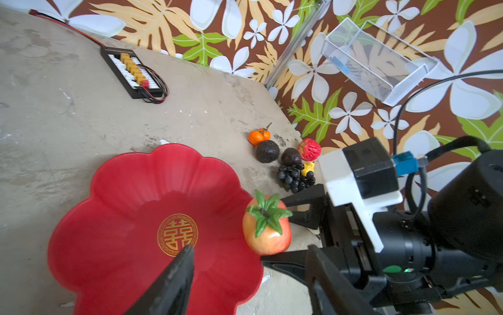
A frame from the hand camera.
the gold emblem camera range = 0.271 meters
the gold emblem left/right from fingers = 0.109 meters left
